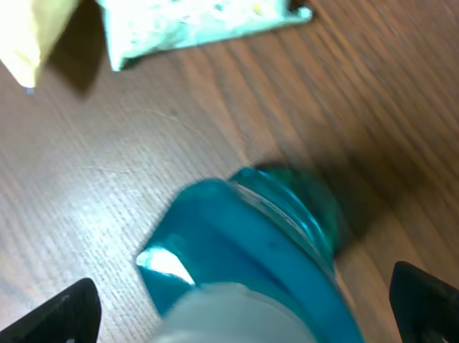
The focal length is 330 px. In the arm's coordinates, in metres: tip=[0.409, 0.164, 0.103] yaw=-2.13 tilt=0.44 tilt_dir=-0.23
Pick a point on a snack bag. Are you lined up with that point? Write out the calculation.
Snack bag: at (19, 24)
Spot straight below the gripper: (261, 233)
Error right in the image ≈ -0.126 m
Error up in the image ≈ 0.117 m
Image right, in the arm's axes = (cos(yaw), sin(yaw)) = (cos(-2.13), sin(-2.13)) = (-0.531, -0.848)
Image up, in the arm's axes = (-sin(yaw), cos(yaw)) = (0.848, -0.531)
Move = error right × image right + error up × image up = -0.126 × (-0.531, -0.848) + 0.117 × (0.848, -0.531) = (0.166, 0.045) m
Goal = tip + move = (0.409, 0.164) + (0.166, 0.045) = (0.575, 0.209) m
Length of the move = √(0.166² + 0.045²) = 0.172 m
Lined up (within 0.02 m)? 0.172 ≥ 0.02, so no
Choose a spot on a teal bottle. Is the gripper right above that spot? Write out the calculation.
Teal bottle: at (247, 232)
Spot straight below the gripper: (261, 233)
Error right in the image ≈ 0.006 m (as if seen from straight overhead; perspective puts the point's pixel left of the landing spot)
Error up in the image ≈ 0.024 m
Image right, in the arm's axes = (cos(yaw), sin(yaw)) = (cos(-2.13), sin(-2.13)) = (-0.531, -0.848)
Image up, in the arm's axes = (-sin(yaw), cos(yaw)) = (0.848, -0.531)
Move = error right × image right + error up × image up = 0.006 × (-0.531, -0.848) + 0.024 × (0.848, -0.531) = (0.017, -0.018) m
Goal = tip + move = (0.409, 0.164) + (0.017, -0.018) = (0.426, 0.146) m
Length of the move = √(0.017² + (-0.018)²) = 0.025 m
Lined up (within 0.02 m)? 0.025 ≥ 0.02, so no
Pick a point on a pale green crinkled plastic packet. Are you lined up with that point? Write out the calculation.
Pale green crinkled plastic packet: at (150, 25)
Spot straight below the gripper: (261, 233)
Error right in the image ≈ -0.061 m
Error up in the image ≈ 0.121 m
Image right, in the arm's axes = (cos(yaw), sin(yaw)) = (cos(-2.13), sin(-2.13)) = (-0.531, -0.848)
Image up, in the arm's axes = (-sin(yaw), cos(yaw)) = (0.848, -0.531)
Move = error right × image right + error up × image up = -0.061 × (-0.531, -0.848) + 0.121 × (0.848, -0.531) = (0.135, -0.013) m
Goal = tip + move = (0.409, 0.164) + (0.135, -0.013) = (0.544, 0.151) m
Length of the move = √(0.135² + (-0.013)²) = 0.136 m
Lined up (within 0.02 m)? 0.136 ≥ 0.02, so no
